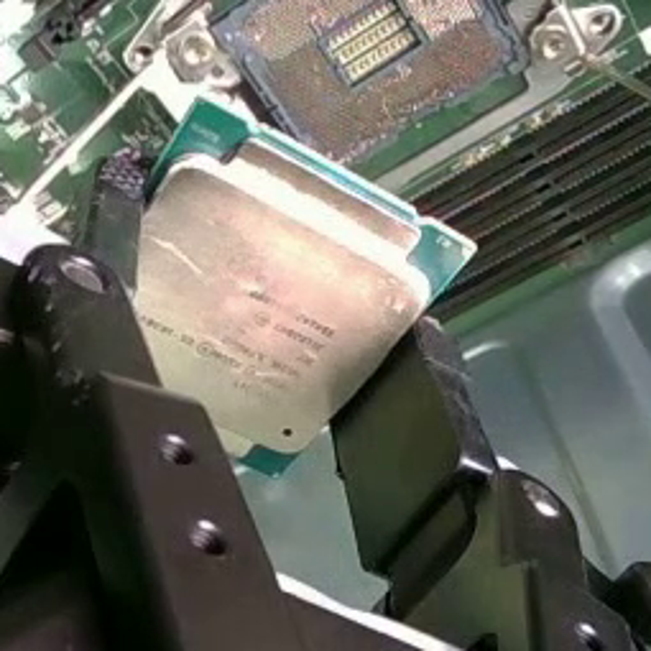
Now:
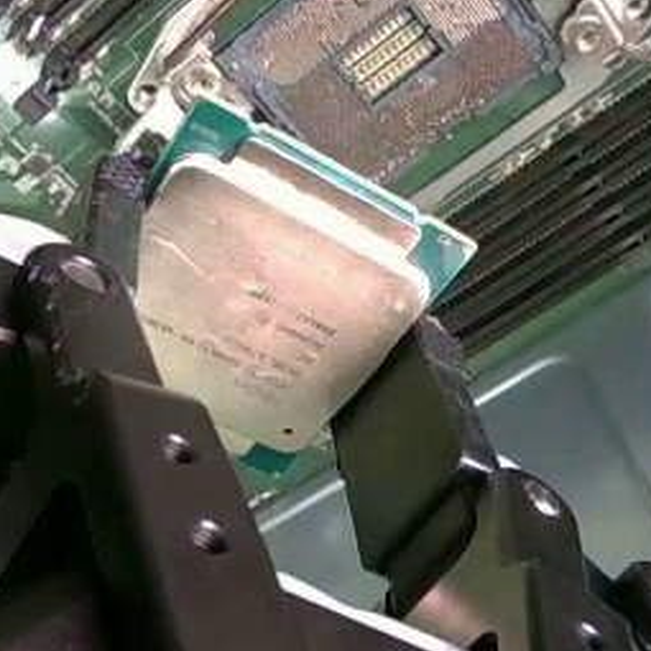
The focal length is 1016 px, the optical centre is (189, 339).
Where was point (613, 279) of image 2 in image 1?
[555, 274]
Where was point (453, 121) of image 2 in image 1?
[423, 110]
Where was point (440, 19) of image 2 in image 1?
[421, 13]
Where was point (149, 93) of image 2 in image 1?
[144, 54]
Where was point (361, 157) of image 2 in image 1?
[336, 135]
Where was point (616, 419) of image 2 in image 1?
[547, 401]
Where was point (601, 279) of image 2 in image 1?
[543, 273]
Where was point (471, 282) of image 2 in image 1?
hidden
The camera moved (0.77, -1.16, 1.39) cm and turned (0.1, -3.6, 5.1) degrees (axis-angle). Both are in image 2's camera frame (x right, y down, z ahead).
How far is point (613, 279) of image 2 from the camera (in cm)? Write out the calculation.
In image 1: (555, 274)
Lens distortion: small
Corrected for the turn = (555, 274) rotated by (-0.1, 3.6, -5.1) degrees = (621, 238)
Parallax in y = 238 - 279 = -41 px
Pixels from centre = 238 - 339 = -101 px
Depth = (focal length × move down - pixels from centre × move ahead) / parallax = (1016 × (-1.16) - (-101) × 1.39) / (-41) = (-1178.56 - (-140.39)) / (-41) = -1038.17 / (-41) = 25.3 cm
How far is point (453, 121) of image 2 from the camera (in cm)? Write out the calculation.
In image 1: (423, 110)
Lens distortion: small
Corrected for the turn = (423, 110) rotated by (-0.1, 3.6, -5.1) degrees = (469, 85)
Parallax in y = 85 - 121 = -36 px
Pixels from centre = 85 - 339 = -254 px
Depth = (focal length × move down - pixels from centre × move ahead) / parallax = (1016 × (-1.16) - (-254) × 1.39) / (-36) = (-1178.56 - (-353.06)) / (-36) = -825.5 / (-36) = 22.9 cm
